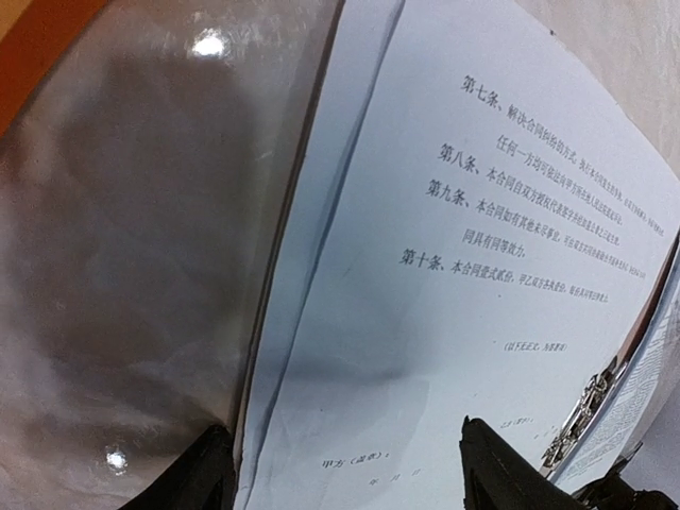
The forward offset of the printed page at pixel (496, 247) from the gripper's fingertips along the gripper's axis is 0.03 m.
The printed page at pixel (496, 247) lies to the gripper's right.
